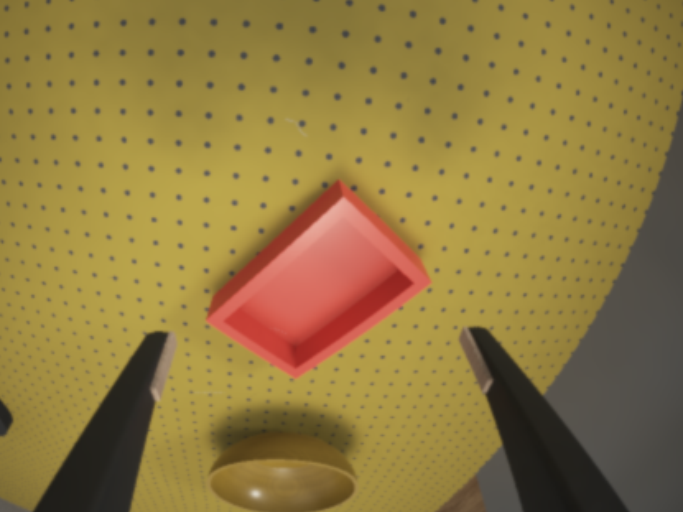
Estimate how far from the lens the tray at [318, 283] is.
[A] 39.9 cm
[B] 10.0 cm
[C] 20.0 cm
[C]
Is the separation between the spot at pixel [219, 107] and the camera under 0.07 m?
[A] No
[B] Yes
[A]
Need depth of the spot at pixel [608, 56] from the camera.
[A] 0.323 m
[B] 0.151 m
[B]
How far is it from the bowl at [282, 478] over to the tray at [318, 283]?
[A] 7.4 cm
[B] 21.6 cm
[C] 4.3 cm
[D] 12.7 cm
[B]
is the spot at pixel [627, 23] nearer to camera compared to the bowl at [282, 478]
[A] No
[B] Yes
[B]
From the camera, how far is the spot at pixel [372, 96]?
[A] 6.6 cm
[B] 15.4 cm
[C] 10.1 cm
[B]
